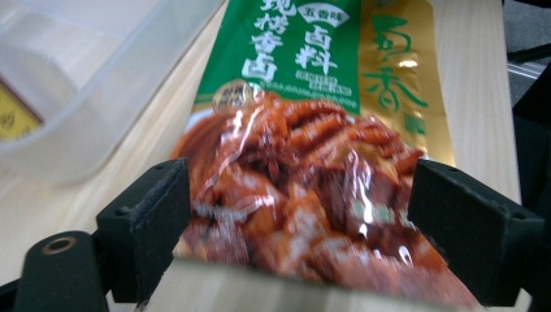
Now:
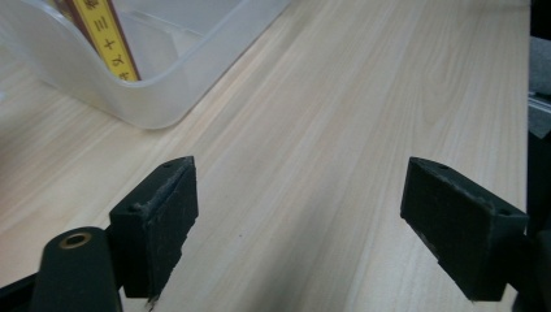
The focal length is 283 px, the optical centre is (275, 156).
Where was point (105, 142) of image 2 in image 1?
[3, 206]
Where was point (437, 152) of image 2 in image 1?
hidden
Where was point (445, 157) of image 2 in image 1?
hidden
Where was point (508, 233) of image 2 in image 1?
on the gripper
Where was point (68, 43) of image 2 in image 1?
out of view
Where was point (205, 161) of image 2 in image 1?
hidden
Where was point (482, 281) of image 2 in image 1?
on the gripper
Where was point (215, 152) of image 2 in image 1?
hidden
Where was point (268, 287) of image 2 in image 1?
out of view
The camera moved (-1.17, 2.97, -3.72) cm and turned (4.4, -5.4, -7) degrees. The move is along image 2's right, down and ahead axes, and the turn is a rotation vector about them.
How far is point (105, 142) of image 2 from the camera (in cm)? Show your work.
Same point in image 1: (3, 206)
Lens distortion: small
Without the rotation = (3, 206) rotated by (-4.4, 5.4, 7) degrees = (43, 194)
Disparity in x = 43 − 105 = -62 px
Pixels from centre = 43 − 275 = -232 px
Depth = (focal length × move right − pixels from centre × move ahead) / disparity = (283 × (-1.17) − (-232) × (-3.72)) / (-62) = (-331.11 − 863.04) / (-62) = -1194.15 / (-62) = 19.3 cm
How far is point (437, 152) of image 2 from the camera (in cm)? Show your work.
Same point in image 1: hidden, so can't triangulate
Estimated depth ≈ 19.7 cm
